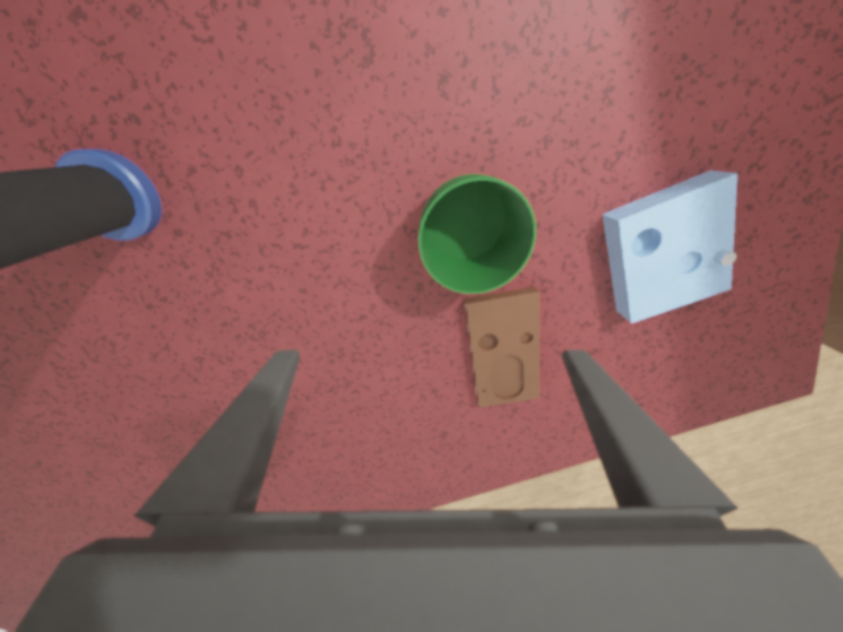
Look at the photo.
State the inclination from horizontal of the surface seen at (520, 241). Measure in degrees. 88
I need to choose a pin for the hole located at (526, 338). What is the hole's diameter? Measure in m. 0.02
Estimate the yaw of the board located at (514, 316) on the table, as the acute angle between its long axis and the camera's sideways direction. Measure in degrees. 80
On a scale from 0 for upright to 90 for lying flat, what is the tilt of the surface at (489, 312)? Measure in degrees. 90
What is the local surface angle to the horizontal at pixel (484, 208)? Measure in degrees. 0
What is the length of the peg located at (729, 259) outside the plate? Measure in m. 0.01
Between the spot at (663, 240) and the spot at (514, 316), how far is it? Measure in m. 0.18
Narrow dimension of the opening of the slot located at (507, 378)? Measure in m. 0.05
